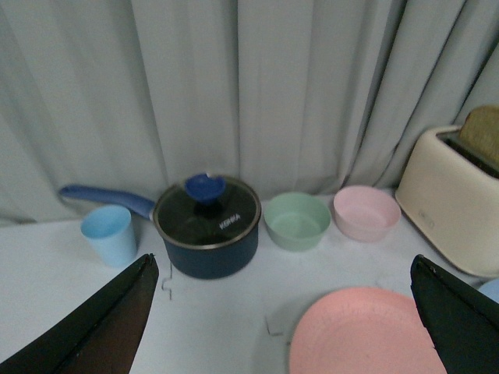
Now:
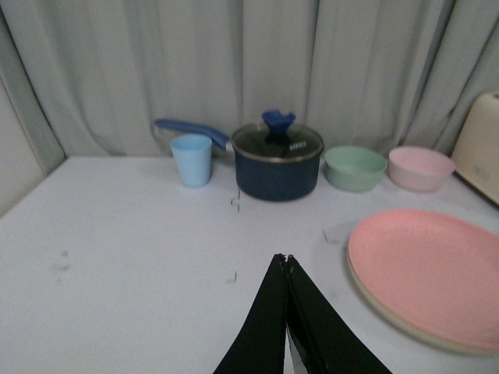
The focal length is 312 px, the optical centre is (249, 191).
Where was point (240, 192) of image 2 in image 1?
[172, 269]
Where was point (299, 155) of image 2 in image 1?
[231, 235]
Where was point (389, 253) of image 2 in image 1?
[336, 349]
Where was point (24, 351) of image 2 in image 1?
out of view
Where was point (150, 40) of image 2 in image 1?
[30, 104]
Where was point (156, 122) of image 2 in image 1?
[61, 192]
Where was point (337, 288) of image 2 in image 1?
out of view
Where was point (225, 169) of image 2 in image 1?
[155, 233]
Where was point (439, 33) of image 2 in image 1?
[378, 74]
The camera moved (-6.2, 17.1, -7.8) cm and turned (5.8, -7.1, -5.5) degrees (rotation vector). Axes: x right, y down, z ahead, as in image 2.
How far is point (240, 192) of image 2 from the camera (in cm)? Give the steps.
Same point in image 1: (172, 269)
Lens distortion: small
With the camera's turn undone = (172, 269) rotated by (-5.8, 7.1, 5.5) degrees = (202, 295)
Parallax in y = 295 − 192 = 103 px
Pixels from centre = 295 − 191 = 104 px
Depth = (focal length × move down − pixels from centre × move ahead) / parallax = (312 × 17.1 − 104 × (-7.8)) / 103 = (5335.2 − (-811.2)) / 103 = 6146.4 / 103 = 59.7 cm
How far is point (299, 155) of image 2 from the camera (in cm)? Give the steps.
Same point in image 1: (231, 235)
Lens distortion: small
With the camera's turn undone = (231, 235) rotated by (-5.8, 7.1, 5.5) degrees = (264, 268)
Parallax in y = 268 − 155 = 113 px
Pixels from centre = 268 − 191 = 77 px
Depth = (focal length × move down − pixels from centre × move ahead) / parallax = (312 × 17.1 − 77 × (-7.8)) / 113 = (5335.2 − (-600.6)) / 113 = 5935.8 / 113 = 52.5 cm
